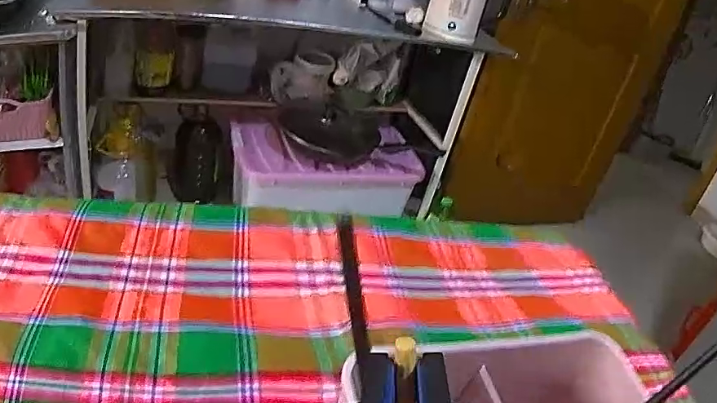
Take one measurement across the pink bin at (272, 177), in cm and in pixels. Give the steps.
Real size ~ 53.2 cm
Edge pixels: (234, 161), (422, 177)
Size in pixels = sqrt((422 - 234)**2 + (177 - 161)**2) = 189 px
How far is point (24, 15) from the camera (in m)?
0.77
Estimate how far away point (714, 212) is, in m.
2.67
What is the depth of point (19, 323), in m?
0.28
